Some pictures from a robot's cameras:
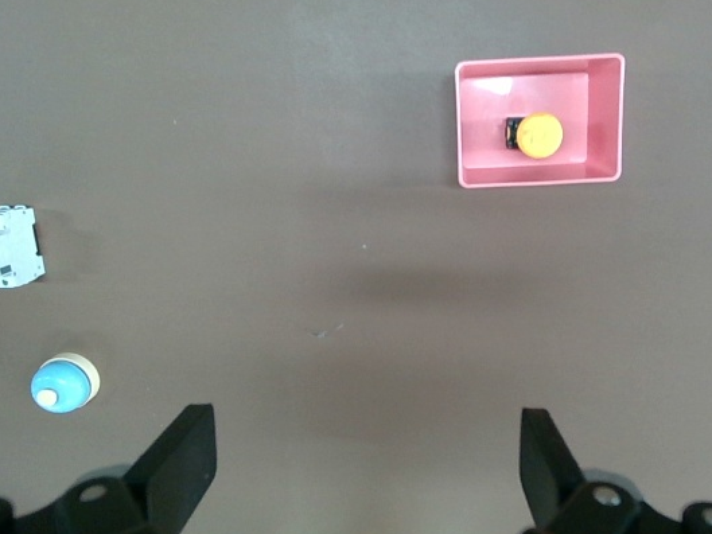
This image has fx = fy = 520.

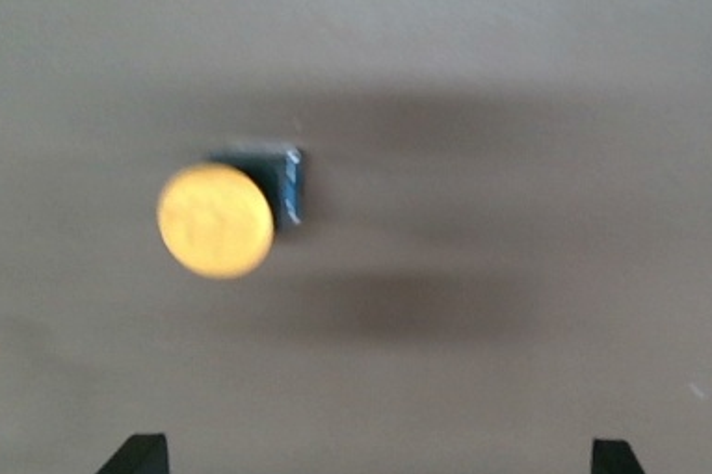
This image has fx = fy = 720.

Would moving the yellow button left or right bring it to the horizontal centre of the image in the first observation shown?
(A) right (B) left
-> B
